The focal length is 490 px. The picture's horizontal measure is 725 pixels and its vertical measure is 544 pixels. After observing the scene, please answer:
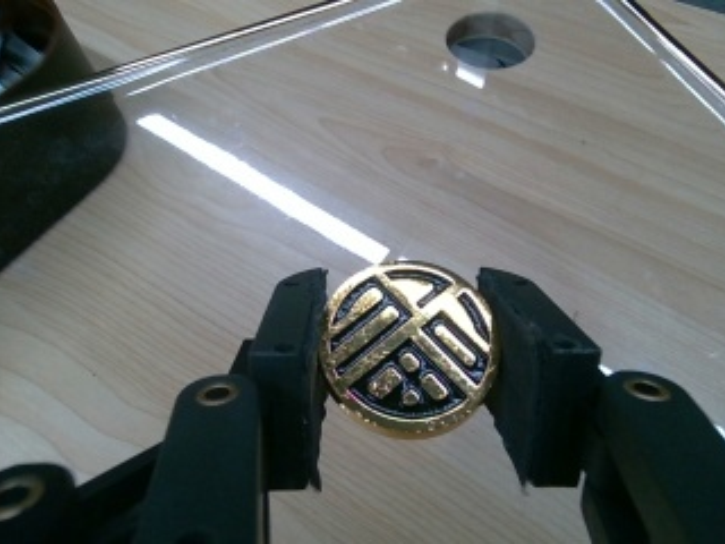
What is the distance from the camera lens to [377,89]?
26.6 centimetres

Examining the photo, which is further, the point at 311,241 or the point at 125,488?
the point at 311,241

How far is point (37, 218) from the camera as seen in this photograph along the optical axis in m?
0.22

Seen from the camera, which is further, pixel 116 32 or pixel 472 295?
pixel 116 32

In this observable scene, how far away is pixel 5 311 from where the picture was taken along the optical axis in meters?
0.21

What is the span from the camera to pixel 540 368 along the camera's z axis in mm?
71

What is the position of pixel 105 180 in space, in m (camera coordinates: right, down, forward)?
(-0.128, -0.046, 0.244)

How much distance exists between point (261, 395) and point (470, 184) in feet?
0.60

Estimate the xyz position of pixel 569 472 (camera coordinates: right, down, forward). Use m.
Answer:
(0.032, 0.031, 0.076)

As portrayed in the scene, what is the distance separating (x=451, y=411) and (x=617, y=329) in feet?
0.47

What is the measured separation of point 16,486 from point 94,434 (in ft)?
0.49

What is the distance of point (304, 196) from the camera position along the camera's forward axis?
233 millimetres

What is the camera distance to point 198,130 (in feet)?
0.84

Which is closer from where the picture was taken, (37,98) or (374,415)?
(374,415)

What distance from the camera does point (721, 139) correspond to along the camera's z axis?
0.784 feet

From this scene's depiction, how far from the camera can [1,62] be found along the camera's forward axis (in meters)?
0.23

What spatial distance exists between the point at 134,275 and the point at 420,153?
14.5cm

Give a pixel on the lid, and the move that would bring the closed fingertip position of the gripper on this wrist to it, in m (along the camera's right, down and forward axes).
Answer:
(408, 350), offset (0.000, 0.007, -0.026)
